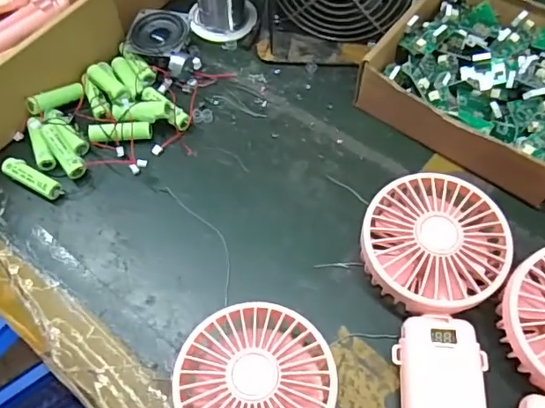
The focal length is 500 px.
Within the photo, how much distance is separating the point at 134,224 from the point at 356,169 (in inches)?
6.92

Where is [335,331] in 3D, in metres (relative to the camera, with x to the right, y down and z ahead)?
(0.041, 0.083, 0.333)

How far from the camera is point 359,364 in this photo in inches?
12.71

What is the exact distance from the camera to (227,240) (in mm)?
364

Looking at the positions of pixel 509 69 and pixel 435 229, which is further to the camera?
pixel 509 69

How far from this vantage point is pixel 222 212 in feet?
1.232

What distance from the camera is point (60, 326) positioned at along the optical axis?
1.098ft

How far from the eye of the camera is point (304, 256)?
36.0 centimetres

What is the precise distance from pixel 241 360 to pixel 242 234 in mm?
108

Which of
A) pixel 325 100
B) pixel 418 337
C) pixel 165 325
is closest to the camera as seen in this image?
pixel 418 337

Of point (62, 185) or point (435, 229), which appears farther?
point (62, 185)

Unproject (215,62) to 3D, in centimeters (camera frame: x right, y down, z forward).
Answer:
(-5.2, -12.8, 45.2)

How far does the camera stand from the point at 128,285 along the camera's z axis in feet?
1.147

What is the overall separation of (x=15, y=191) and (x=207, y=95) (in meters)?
0.175

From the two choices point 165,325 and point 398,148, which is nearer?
point 165,325

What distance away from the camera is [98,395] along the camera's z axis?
1.028 feet

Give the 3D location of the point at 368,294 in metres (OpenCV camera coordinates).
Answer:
(0.064, 0.061, 0.345)

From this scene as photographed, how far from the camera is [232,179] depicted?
0.390m

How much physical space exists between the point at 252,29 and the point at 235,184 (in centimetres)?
16.8

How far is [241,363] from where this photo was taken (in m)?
0.279

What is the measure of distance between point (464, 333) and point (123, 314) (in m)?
0.216

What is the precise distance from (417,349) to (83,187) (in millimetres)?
269

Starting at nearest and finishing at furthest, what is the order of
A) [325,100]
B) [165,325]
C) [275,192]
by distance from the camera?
[165,325] < [275,192] < [325,100]
